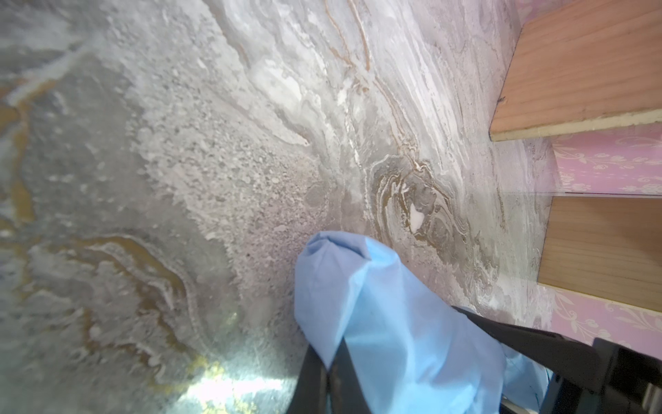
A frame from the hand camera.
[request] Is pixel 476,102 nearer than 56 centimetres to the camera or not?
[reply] Yes.
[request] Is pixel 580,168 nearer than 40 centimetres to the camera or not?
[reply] No.
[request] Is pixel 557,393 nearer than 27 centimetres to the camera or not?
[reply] Yes.
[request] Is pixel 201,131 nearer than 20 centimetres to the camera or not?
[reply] Yes.
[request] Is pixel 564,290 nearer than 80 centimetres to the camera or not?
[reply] Yes.
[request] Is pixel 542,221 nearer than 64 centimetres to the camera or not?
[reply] Yes.
